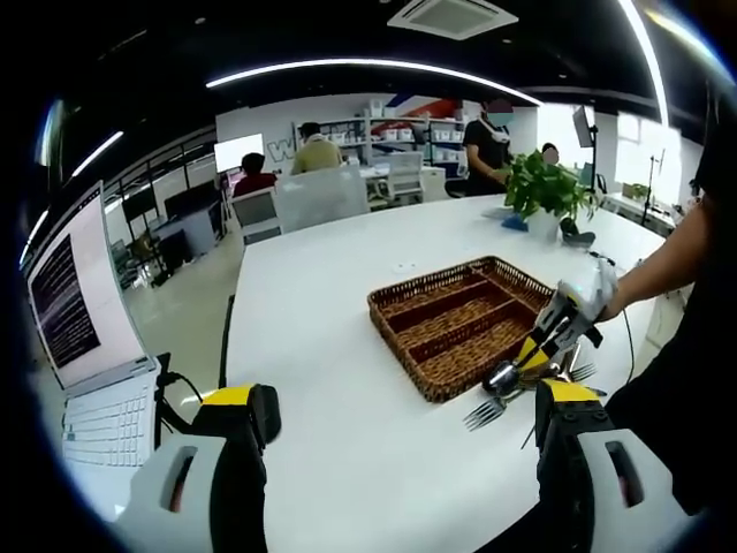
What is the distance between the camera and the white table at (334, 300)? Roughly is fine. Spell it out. twenty-one inches
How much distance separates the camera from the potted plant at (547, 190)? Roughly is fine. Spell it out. twenty-six inches
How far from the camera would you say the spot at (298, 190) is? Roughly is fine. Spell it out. forty-two inches
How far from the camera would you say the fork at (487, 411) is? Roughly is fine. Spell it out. eleven inches
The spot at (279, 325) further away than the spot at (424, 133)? no
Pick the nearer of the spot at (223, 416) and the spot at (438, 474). the spot at (223, 416)
